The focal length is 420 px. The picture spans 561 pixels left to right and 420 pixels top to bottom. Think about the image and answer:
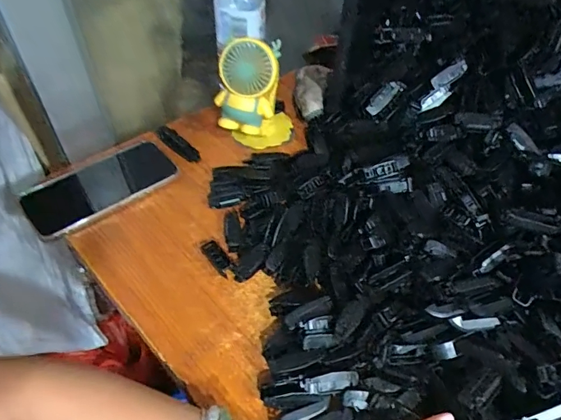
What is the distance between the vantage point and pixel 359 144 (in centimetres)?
50.6

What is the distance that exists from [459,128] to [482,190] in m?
0.081

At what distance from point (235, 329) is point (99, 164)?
0.954 feet

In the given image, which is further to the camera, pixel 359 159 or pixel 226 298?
pixel 359 159

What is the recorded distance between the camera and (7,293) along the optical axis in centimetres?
72.8

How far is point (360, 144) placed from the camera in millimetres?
506

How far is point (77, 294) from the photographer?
28.20 inches

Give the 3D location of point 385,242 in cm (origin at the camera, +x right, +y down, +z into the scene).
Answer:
(10.5, 3.2, 41.3)

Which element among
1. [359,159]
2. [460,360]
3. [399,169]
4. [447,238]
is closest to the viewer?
[460,360]

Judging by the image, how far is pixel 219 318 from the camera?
0.421m

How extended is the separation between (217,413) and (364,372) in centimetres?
13.1

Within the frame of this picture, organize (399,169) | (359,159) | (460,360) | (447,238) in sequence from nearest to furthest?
1. (460,360)
2. (447,238)
3. (399,169)
4. (359,159)

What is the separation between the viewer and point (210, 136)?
613 millimetres

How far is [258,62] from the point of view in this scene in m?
0.485

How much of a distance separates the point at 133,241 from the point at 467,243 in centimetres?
35.4

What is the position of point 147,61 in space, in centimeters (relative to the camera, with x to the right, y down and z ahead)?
(-23.7, -26.8, 78.2)

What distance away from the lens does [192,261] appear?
18.20 inches

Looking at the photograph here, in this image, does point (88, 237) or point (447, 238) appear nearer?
point (447, 238)

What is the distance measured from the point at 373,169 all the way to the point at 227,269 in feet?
0.634

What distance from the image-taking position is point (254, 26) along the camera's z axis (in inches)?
22.65

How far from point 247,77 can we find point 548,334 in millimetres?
404

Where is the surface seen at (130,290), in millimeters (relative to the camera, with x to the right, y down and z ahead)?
(-153, 83, 449)

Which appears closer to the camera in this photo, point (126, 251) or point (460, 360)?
point (460, 360)
